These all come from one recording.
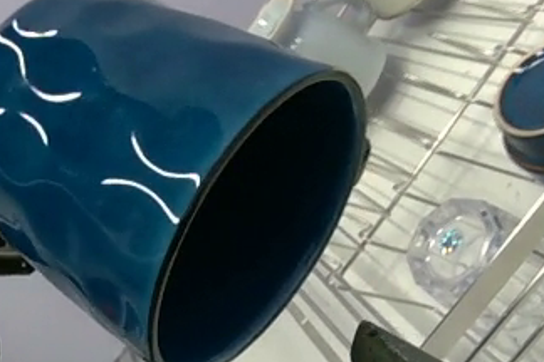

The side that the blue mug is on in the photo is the left.
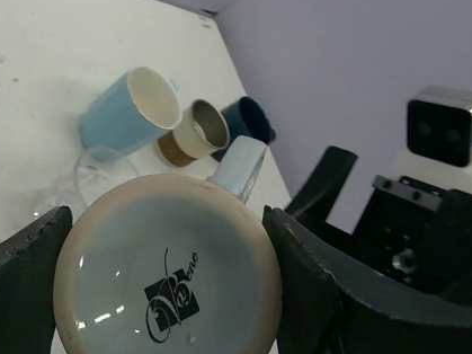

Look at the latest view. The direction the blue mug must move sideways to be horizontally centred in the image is right.
